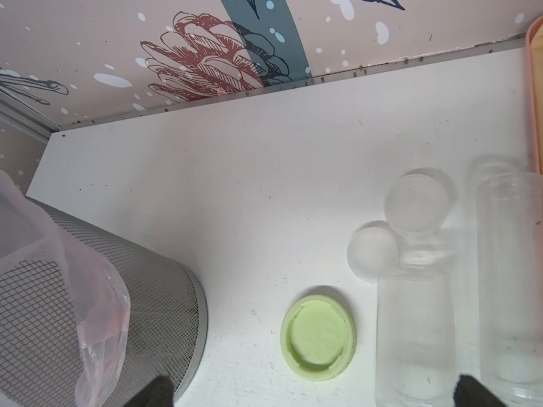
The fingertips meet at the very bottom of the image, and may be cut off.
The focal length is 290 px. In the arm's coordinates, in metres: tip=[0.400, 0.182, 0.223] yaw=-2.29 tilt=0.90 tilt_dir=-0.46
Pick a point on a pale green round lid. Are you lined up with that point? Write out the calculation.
Pale green round lid: pixel (318, 332)
Spot straight below the gripper: (377, 368)
Error right in the picture ~ -0.057 m
Error up in the picture ~ 0.031 m
Picture right, in the arm's axes = (cos(yaw), sin(yaw)) = (cos(-2.29), sin(-2.29)) = (-0.659, -0.752)
Picture up, in the arm's axes = (-sin(yaw), cos(yaw)) = (0.752, -0.659)
Move = error right * picture right + error up * picture up = -0.057 * (-0.659, -0.752) + 0.031 * (0.752, -0.659) = (0.061, 0.022) m
Target = tip + move = (0.400, 0.182) + (0.061, 0.022) = (0.461, 0.204) m
Distance to move = sqrt(0.061**2 + 0.022**2) = 0.065 m
Lined up (within 0.02 m)? 0.065 >= 0.02, so no
